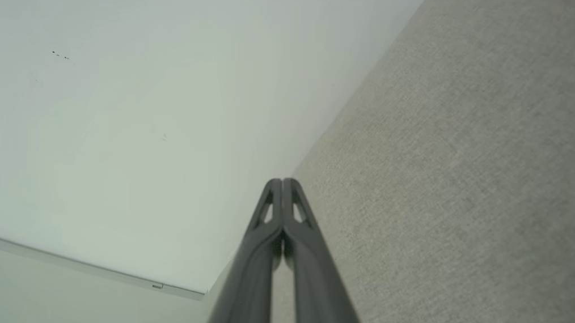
1. How do the spot at pixel (482,16) and the spot at pixel (540,84) compare, which is closer to the camera?
spot at pixel (540,84)
2. For the log: distance between the spot at pixel (370,195) and the spot at pixel (540,84), in inches?
5.6
3. From where this photo was taken, how far away is the spot at pixel (455,200), in inches?
7.1
4. Is distance camera to the spot at pixel (143,75) smaller than 30 inches? Write 1 for yes and 0 for no.
1
5. So how far away from us is the spot at pixel (356,230) in this picture, in inches?
10.0
